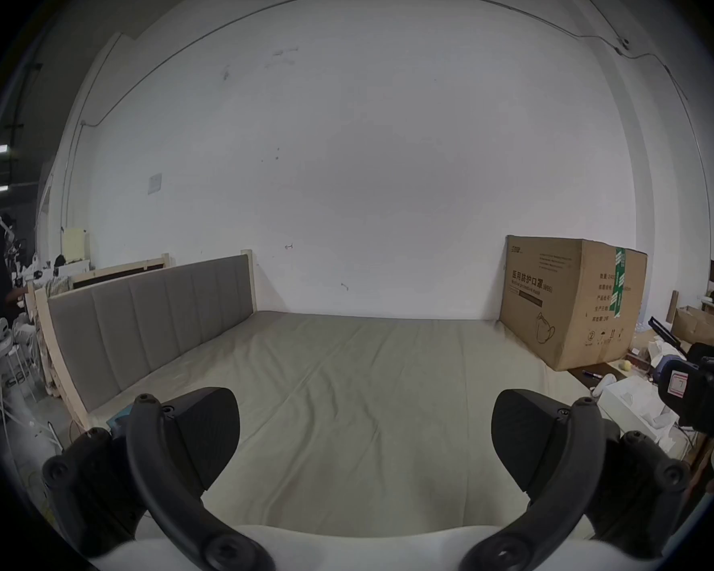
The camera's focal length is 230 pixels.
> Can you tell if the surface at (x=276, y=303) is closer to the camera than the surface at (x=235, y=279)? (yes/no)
no
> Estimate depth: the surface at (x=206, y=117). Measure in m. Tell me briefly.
Roughly 1.17 metres from the viewpoint.
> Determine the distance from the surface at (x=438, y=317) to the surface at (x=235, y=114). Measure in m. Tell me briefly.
It comes to 1.89 metres.
